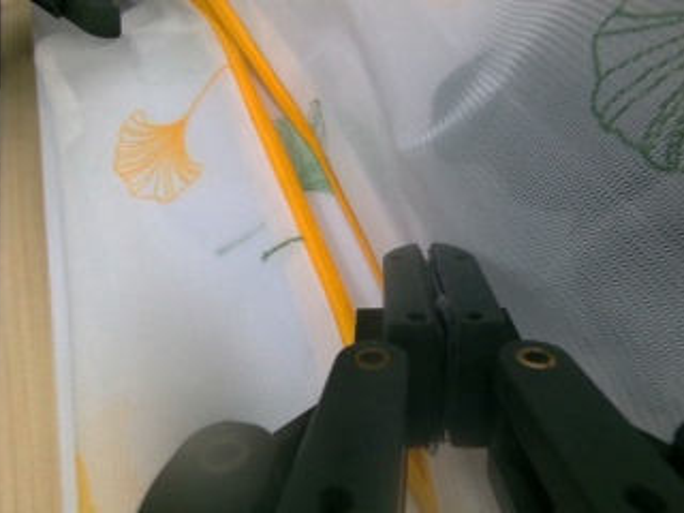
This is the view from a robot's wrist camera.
* **further back: point (x=345, y=323) or point (x=325, y=199):** point (x=325, y=199)
* **deeper object, the zipper at (x=285, y=182) vs point (x=99, y=84):** point (x=99, y=84)
* **camera range to point (x=328, y=174) (inches):** 6.4
* **camera depth of point (x=219, y=229) (inches):** 6.2
* **depth reading for point (x=182, y=270) (inches):** 6.1
* **point (x=58, y=278) depth estimate (inches):** 7.0
